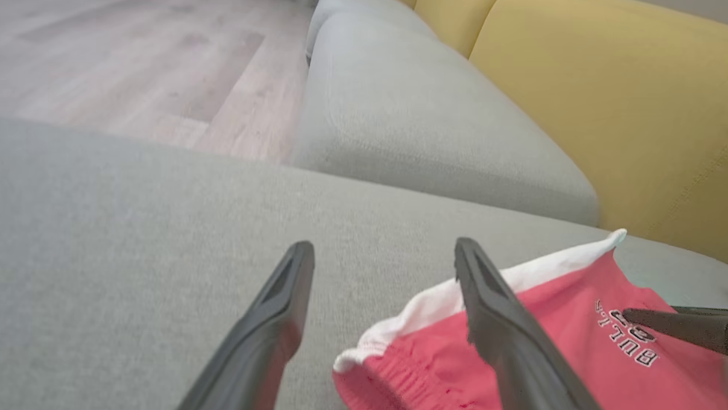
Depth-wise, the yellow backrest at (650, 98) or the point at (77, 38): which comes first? The yellow backrest at (650, 98)
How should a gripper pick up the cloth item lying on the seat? Pinch a raised fold and lift gently
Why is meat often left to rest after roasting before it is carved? So it keeps more of its juices
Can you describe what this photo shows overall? A two-fingered gripper is held over a grey sofa seat, with a red and white piece of fabric lying on it. Yellow cushioned backs rise along the right side, and a wood-look floor is visible at the upper left. Another dark, pointed object reaches in from the right edge over the fabric.
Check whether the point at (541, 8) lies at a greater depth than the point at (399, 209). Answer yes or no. Yes
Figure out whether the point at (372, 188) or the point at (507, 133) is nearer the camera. The point at (372, 188)
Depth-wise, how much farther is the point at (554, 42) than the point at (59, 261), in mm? Roughly 793 mm
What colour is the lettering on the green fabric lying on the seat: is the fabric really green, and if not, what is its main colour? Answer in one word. Red
